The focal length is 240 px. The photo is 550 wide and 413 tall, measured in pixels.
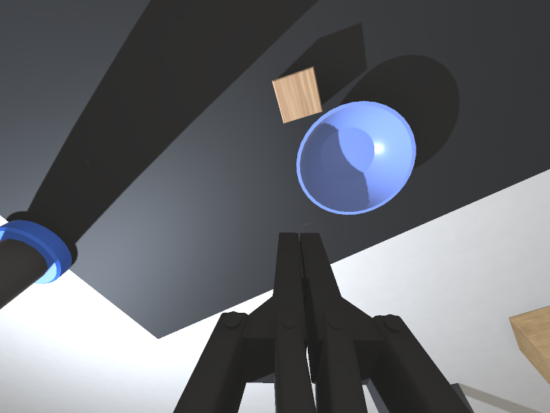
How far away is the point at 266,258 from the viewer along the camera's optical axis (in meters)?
0.301

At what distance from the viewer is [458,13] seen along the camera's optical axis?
7.14 inches

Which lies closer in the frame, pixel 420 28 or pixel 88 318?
pixel 420 28

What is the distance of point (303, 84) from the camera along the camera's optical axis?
0.594 ft

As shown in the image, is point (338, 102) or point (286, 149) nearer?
point (338, 102)

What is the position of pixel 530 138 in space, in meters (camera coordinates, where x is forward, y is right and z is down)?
(0.218, 0.233, -0.062)

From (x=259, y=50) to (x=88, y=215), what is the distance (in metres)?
0.270

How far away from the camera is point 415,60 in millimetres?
197

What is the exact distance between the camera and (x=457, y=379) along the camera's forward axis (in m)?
1.469

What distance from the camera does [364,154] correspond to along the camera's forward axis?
230 millimetres

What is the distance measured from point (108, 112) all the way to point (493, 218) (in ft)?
4.200

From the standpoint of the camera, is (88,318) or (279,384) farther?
(88,318)

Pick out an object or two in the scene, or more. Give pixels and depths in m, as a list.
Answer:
- bowl (356, 157): 0.232 m
- cube (298, 95): 0.185 m

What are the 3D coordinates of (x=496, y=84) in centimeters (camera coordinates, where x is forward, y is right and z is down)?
(20.1, 18.6, -10.2)

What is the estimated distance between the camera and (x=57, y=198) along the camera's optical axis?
0.280 m

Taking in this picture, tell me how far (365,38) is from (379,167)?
0.108 metres

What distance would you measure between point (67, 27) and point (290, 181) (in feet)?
0.767

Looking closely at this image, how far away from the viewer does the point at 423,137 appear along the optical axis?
0.223 metres
